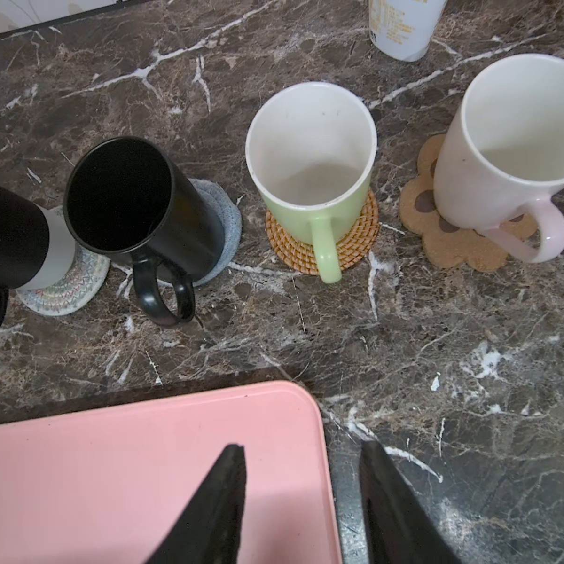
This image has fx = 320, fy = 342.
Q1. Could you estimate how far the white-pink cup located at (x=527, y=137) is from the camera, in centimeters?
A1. Estimated at 23.1 centimeters.

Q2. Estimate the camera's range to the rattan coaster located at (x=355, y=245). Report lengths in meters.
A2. 0.290 meters or so.

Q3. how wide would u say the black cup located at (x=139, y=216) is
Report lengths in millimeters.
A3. The black cup located at (x=139, y=216): about 72 millimeters.

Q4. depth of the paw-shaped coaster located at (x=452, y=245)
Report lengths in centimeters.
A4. 27.8 centimeters from the camera.

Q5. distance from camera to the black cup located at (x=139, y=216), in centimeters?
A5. Around 28.5 centimeters.

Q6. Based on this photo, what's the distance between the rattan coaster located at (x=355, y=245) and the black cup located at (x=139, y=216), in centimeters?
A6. Just about 19.7 centimeters.

